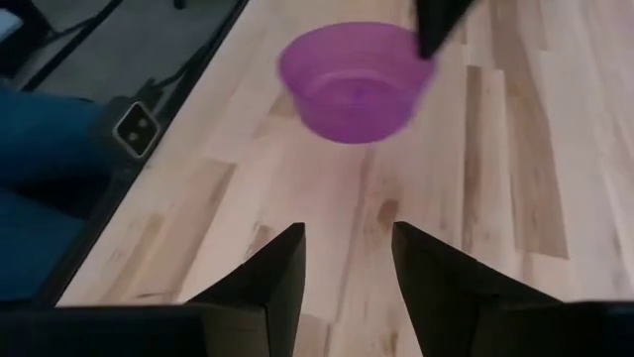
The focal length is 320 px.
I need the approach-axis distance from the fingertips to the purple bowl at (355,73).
Still 21.1 cm.
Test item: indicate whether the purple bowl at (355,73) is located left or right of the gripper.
Right, that's it.
